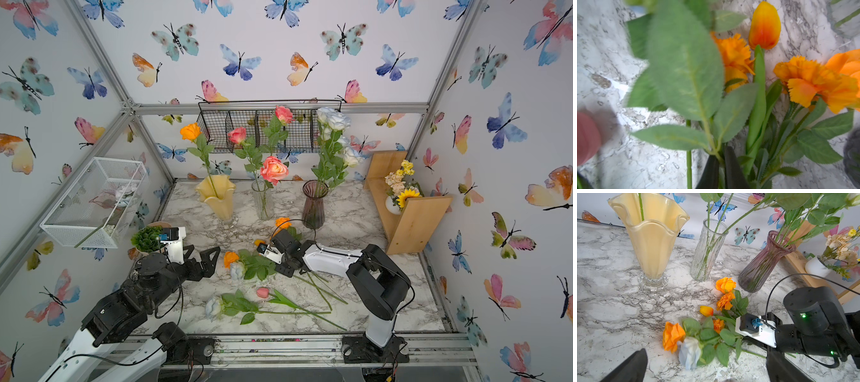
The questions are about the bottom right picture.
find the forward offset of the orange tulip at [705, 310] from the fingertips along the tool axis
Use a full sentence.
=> The approach depth from the fingertips to the orange tulip at [705, 310] is about 246 millimetres.
